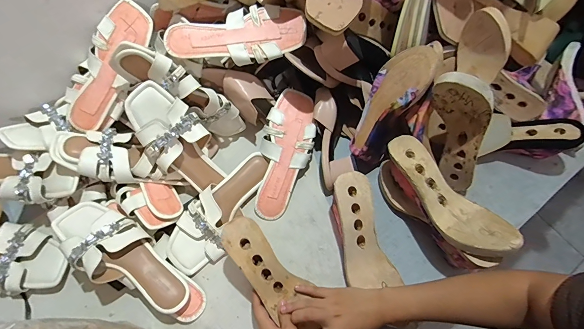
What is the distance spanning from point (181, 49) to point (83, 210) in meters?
0.31

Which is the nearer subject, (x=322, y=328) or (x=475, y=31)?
(x=322, y=328)

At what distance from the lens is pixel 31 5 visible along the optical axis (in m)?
0.46

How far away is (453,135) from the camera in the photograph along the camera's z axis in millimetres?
556

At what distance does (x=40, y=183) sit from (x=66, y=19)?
0.27 m

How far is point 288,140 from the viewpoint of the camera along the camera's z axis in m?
0.59

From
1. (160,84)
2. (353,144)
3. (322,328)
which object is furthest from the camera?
(353,144)

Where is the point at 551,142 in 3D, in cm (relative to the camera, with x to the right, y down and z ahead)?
(46.9, -4.0, 57.0)

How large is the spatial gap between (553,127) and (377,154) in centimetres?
31.6

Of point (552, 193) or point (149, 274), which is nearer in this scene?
point (149, 274)

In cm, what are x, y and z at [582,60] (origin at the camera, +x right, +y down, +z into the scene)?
(58.9, -21.1, 64.0)

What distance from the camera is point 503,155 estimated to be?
0.64m

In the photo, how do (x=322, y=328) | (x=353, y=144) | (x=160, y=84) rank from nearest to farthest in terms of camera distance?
1. (x=322, y=328)
2. (x=160, y=84)
3. (x=353, y=144)

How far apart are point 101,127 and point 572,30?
998 millimetres

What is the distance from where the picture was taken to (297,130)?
59.5 centimetres

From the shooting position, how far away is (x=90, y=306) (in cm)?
52.0

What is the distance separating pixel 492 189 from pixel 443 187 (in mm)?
163

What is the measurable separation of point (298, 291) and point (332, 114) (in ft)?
1.03

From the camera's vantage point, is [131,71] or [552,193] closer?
[131,71]

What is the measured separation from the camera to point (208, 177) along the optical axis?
57.9cm

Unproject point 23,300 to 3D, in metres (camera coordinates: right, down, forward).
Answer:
(-0.443, 0.225, 0.522)

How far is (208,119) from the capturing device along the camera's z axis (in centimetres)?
58.3

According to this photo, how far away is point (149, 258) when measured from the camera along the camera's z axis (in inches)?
20.29
